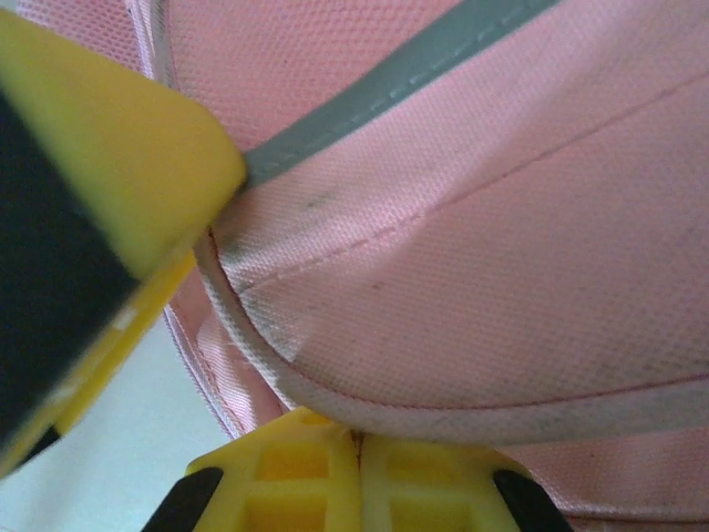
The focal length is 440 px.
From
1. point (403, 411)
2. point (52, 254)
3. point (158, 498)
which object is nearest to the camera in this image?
point (52, 254)

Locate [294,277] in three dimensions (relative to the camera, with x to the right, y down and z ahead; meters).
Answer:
(-0.010, 0.002, 0.075)

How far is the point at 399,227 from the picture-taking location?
0.07 m

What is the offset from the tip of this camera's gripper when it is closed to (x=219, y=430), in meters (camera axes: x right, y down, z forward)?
(-0.061, 0.041, 0.102)

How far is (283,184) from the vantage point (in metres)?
0.08

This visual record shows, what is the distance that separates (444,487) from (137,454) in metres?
0.20

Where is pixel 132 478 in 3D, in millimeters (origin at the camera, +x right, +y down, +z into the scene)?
(-105, 102, 206)

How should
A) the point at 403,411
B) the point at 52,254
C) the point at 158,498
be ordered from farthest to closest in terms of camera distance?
the point at 158,498, the point at 403,411, the point at 52,254

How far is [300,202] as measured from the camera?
7.6 centimetres

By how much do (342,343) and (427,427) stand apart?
1.8 cm

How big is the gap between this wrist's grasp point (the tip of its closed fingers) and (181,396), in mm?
137

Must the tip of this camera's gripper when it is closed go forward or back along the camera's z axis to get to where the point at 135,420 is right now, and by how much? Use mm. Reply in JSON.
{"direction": "forward", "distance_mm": 114}

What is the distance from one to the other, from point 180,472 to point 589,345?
200 millimetres

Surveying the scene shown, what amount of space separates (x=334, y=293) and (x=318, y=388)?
1.6cm

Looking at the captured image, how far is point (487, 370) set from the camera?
0.06 m

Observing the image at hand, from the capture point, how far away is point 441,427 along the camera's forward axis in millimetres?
62

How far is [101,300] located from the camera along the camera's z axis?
46 millimetres

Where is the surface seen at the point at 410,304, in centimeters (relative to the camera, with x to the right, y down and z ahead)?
(0.9, 0.6, 6.8)

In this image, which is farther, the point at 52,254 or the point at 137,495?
the point at 137,495

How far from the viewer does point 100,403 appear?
214 mm

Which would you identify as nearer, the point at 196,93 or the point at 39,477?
the point at 196,93

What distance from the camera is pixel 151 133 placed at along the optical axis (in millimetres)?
56

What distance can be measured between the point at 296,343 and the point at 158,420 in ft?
0.54

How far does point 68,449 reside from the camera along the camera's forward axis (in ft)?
0.71

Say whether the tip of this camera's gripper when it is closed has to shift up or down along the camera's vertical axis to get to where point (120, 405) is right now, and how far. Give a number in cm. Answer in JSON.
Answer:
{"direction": "down", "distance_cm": 3.4}

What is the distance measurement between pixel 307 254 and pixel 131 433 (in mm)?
185
